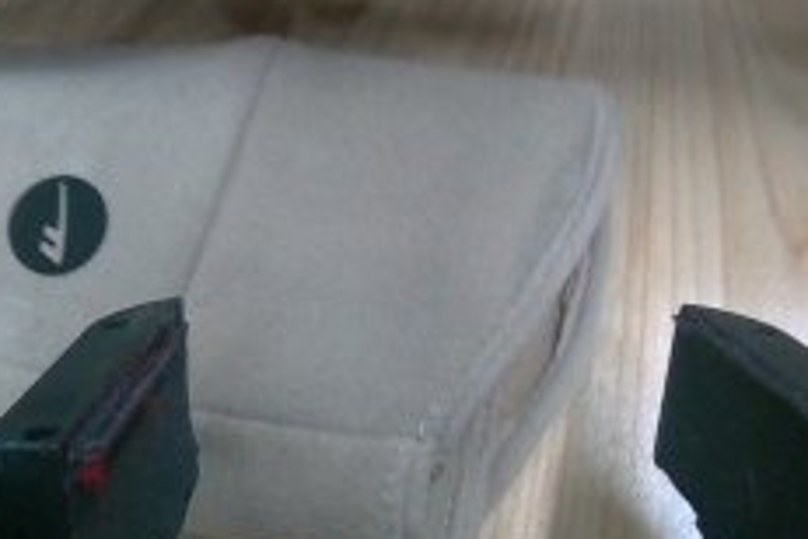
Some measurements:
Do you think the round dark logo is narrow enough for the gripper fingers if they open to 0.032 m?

Yes

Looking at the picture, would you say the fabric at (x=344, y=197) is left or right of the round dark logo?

Right

